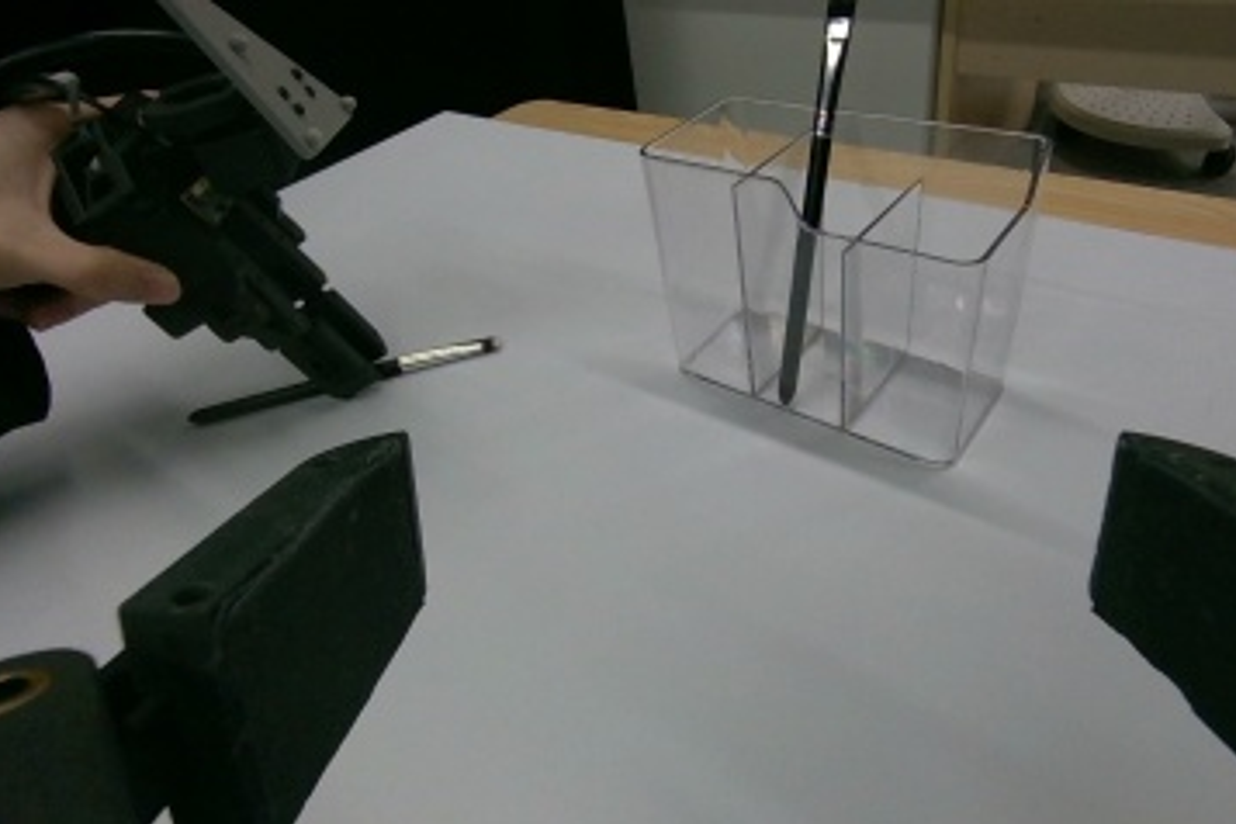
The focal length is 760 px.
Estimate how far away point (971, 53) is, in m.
1.352
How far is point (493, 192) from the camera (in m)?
0.515
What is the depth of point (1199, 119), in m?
1.545
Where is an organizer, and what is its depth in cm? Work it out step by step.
Location: (905, 192)
Edges: (811, 415), (850, 113)
Apparent size = sqrt((850 - 811)**2 + (415 - 113)**2) = 305 px
Physical size ~ 11.4 cm
Distance from the camera = focal length * physical size / apparent size = 760 * 11.4 / 305 = 28.4 cm
